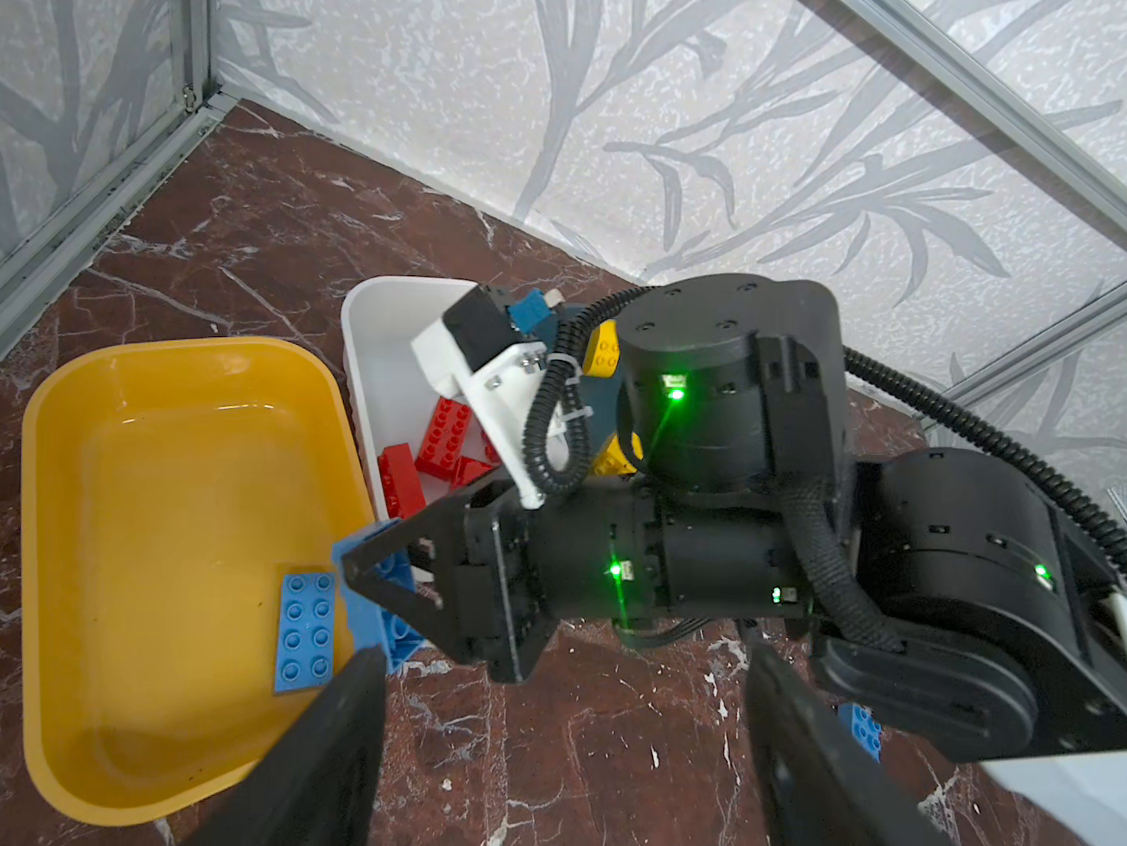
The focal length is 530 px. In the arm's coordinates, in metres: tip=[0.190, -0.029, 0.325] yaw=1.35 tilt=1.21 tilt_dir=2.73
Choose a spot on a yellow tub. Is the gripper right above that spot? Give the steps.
Yellow tub: pixel (195, 489)
Spot straight below the gripper: (315, 802)
Gap right in the picture ≈ -0.123 m
Gap up in the picture ≈ 0.158 m
Picture right, in the arm's axes = (cos(yaw), sin(yaw)) = (cos(1.35), sin(1.35)) = (0.219, 0.976)
Picture up, in the arm's axes = (-sin(yaw), cos(yaw)) = (-0.976, 0.219)
Move = gap right * picture right + gap up * picture up = -0.123 * (0.219, 0.976) + 0.158 * (-0.976, 0.219) = (-0.181, -0.085) m
Goal = tip + move = (0.190, -0.029) + (-0.181, -0.085) = (0.009, -0.114) m
Distance to move = sqrt((-0.181)^2 + (-0.085)^2) = 0.200 m
Lined up (within 0.02 m)? 0.200 >= 0.02, so no
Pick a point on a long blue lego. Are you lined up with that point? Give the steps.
Long blue lego: pixel (375, 628)
Spot straight below the gripper: (315, 802)
Gap right in the picture ≈ -0.004 m
Gap up in the picture ≈ 0.058 m
Picture right, in the arm's axes = (cos(yaw), sin(yaw)) = (cos(1.35), sin(1.35)) = (0.219, 0.976)
Picture up, in the arm's axes = (-sin(yaw), cos(yaw)) = (-0.976, 0.219)
Move = gap right * picture right + gap up * picture up = -0.004 * (0.219, 0.976) + 0.058 * (-0.976, 0.219) = (-0.057, 0.009) m
Goal = tip + move = (0.190, -0.029) + (-0.057, 0.009) = (0.133, -0.020) m
Distance to move = sqrt((-0.057)^2 + 0.009^2) = 0.058 m
Lined up (within 0.02 m)? 0.058 >= 0.02, so no
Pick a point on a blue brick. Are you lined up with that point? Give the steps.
Blue brick: pixel (307, 615)
Spot straight below the gripper: (315, 802)
Gap right in the picture ≈ -0.032 m
Gap up in the picture ≈ 0.088 m
Picture right, in the arm's axes = (cos(yaw), sin(yaw)) = (cos(1.35), sin(1.35)) = (0.219, 0.976)
Picture up, in the arm's axes = (-sin(yaw), cos(yaw)) = (-0.976, 0.219)
Move = gap right * picture right + gap up * picture up = -0.032 * (0.219, 0.976) + 0.088 * (-0.976, 0.219) = (-0.093, -0.012) m
Goal = tip + move = (0.190, -0.029) + (-0.093, -0.012) = (0.097, -0.041) m
Distance to move = sqrt((-0.093)^2 + (-0.012)^2) = 0.094 m
Lined up (within 0.02 m)? 0.094 >= 0.02, so no
